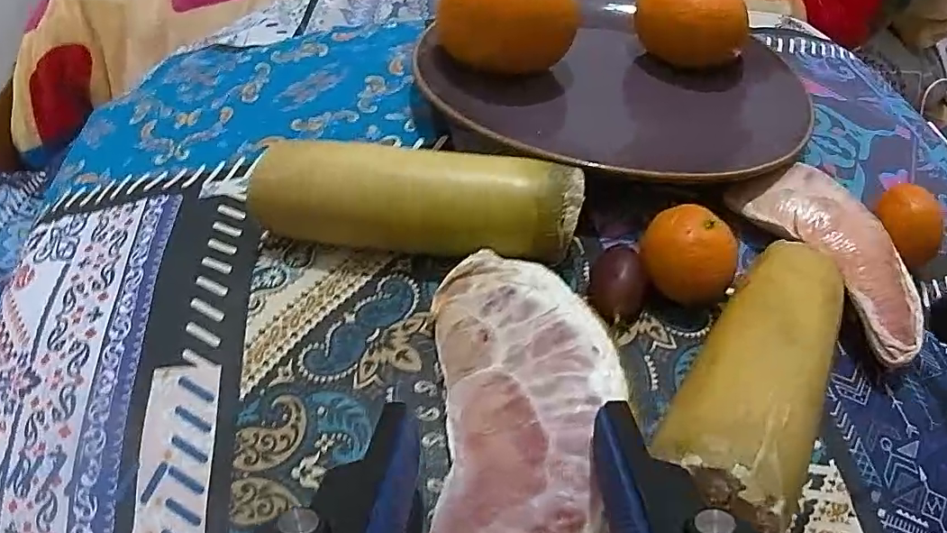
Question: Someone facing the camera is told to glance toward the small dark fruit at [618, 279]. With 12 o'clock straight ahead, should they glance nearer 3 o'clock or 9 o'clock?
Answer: 9 o'clock.

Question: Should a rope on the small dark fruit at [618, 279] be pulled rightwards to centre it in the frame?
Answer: No.

